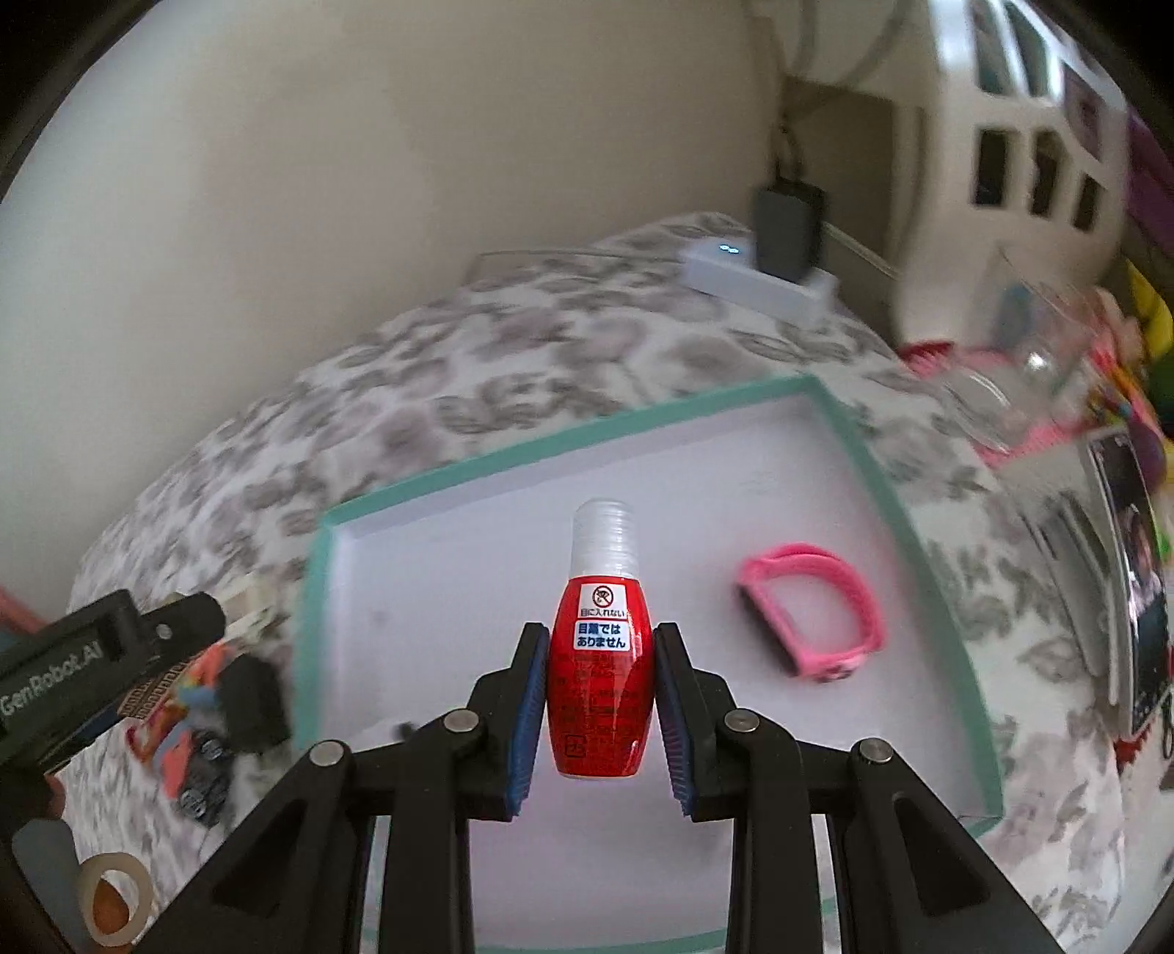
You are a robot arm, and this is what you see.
Which edge of the image, right or left, should be trimmed inward to remove the small red bottle located at (600, 683) while keeping the pink wristband? Left.
Passing an item from the spot of the small red bottle located at (600, 683) to the spot of the pink wristband, which image direction does it move: left or right? Right.
If someone wrongly assumed the small red bottle located at (600, 683) and the pink wristband were equally far from the camera, would they overestimate or underestimate how big the pink wristband is compared with the small red bottle located at (600, 683)? Underestimate.
After a pan to centre the tray located at (866, 456) that stops halfway, on which side of centre does the tray located at (866, 456) remain, left or right? Right.
